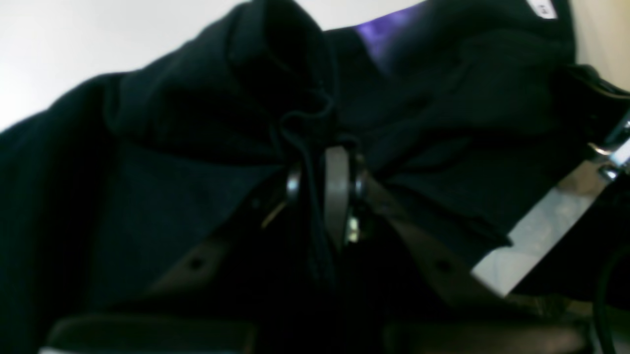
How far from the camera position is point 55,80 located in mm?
132

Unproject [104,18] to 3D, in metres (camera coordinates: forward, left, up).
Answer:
(0.142, 0.116, 0.087)

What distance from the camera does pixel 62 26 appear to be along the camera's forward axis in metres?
0.135

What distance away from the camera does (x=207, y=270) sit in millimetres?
60

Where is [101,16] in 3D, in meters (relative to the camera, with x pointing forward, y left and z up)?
(0.142, 0.118, 0.088)

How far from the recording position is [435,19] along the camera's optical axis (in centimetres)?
19.2

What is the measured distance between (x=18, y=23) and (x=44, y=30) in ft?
0.037

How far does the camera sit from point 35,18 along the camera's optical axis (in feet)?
0.433

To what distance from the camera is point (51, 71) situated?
132mm

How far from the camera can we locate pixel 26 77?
12.8 centimetres

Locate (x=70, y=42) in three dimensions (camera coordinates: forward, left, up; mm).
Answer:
(135, 129, 71)

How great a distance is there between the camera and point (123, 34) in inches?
5.61

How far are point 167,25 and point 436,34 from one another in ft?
0.578

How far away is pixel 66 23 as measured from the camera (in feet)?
0.446

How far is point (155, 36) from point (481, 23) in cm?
22.0
